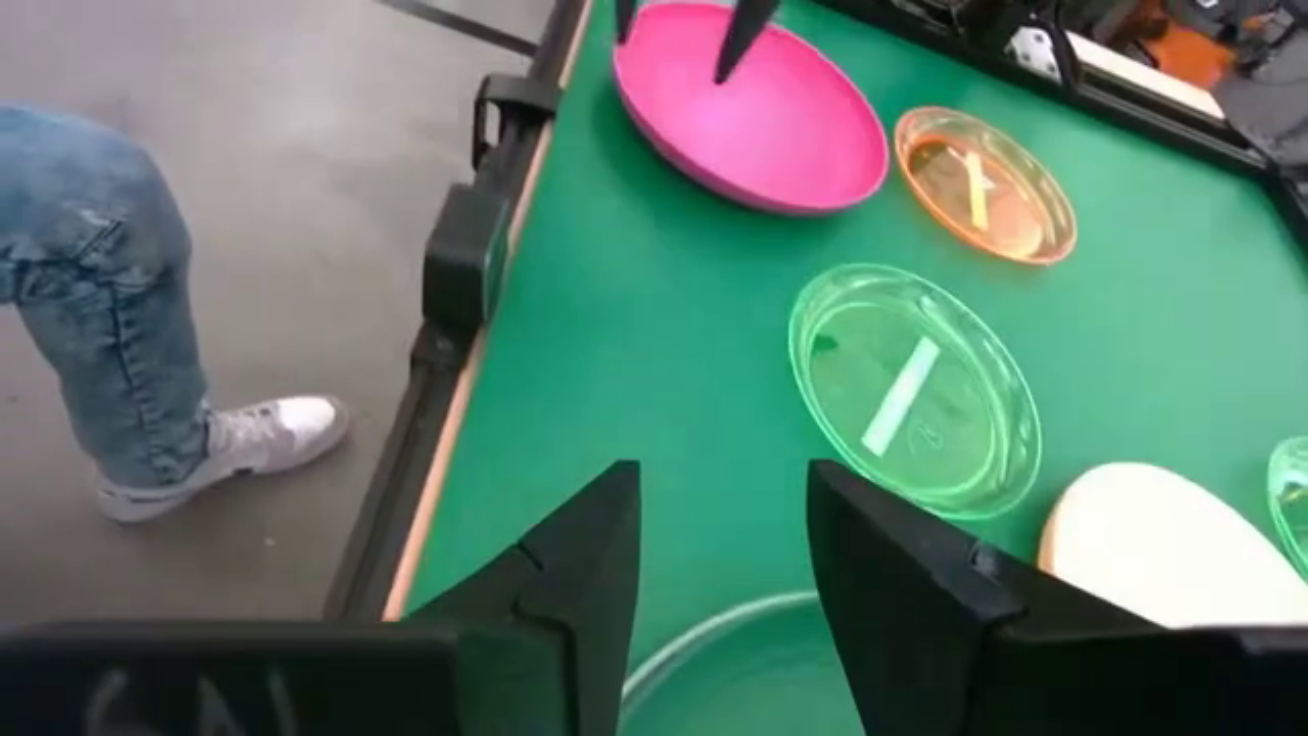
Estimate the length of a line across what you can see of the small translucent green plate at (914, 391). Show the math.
True size: about 16.0 cm
Edges: (808, 285), (1020, 497)
Size in the image = sqrt((1020 - 808)^2 + (497 - 285)^2) = 300 px
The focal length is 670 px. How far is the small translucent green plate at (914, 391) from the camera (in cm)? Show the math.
Distance from the camera = focal length * true size / size in the image = 670 * 16.0 / 300 = 35.7 cm
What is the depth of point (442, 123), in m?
1.57
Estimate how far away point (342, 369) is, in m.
1.18
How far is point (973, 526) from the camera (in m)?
0.33
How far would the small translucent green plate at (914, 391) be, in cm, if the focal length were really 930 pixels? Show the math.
Distance from the camera = focal length * true size / size in the image = 930 * 16.0 / 300 = 49.6 cm
